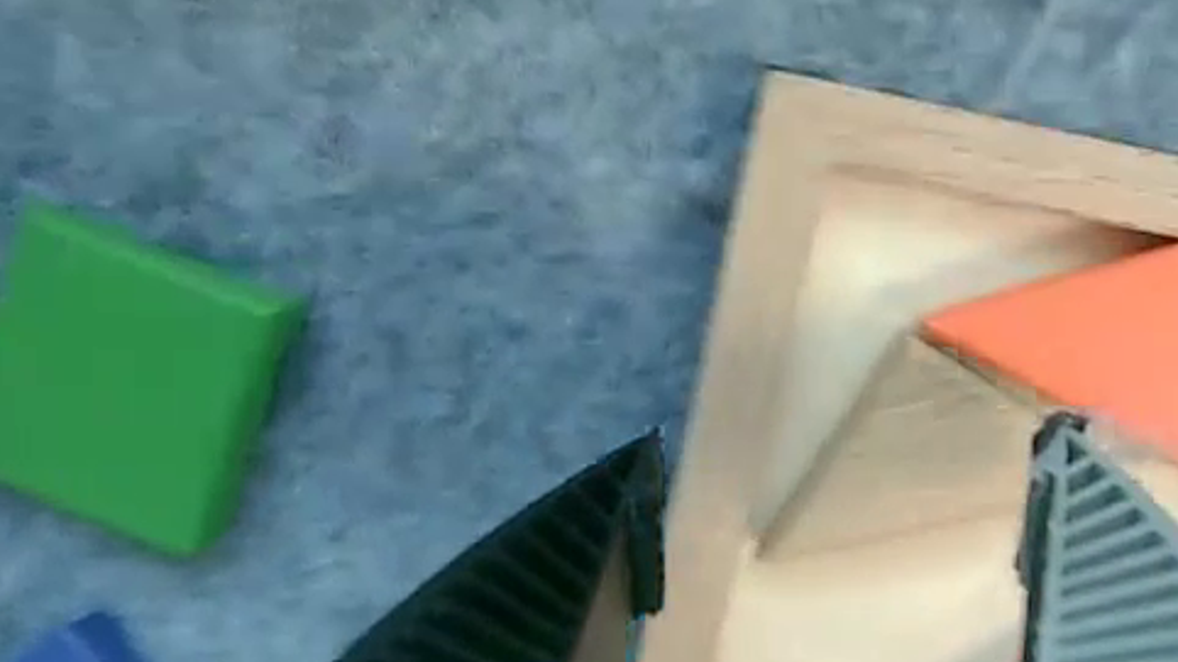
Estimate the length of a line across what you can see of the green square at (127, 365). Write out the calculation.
Actual size ~ 3.6 cm
Endpoints: (71, 513), (171, 251)
Apparent size = sqrt((171 - 71)**2 + (513 - 251)**2) = 280 px
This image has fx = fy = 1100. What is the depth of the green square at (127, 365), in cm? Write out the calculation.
Depth = focal length * actual size / apparent size = 1100 * 3.6 / 280 = 14.1 cm
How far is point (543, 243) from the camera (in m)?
0.145
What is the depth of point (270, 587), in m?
0.149
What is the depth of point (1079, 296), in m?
0.133
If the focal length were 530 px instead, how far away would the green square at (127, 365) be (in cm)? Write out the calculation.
Depth = focal length * actual size / apparent size = 530 * 3.6 / 280 = 6.8 cm
